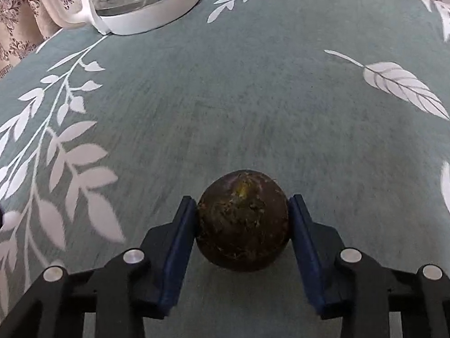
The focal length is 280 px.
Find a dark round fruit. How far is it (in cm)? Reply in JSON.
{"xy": [243, 232], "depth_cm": 9.7}
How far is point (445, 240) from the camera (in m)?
0.111
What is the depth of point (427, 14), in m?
0.253
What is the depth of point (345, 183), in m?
0.145
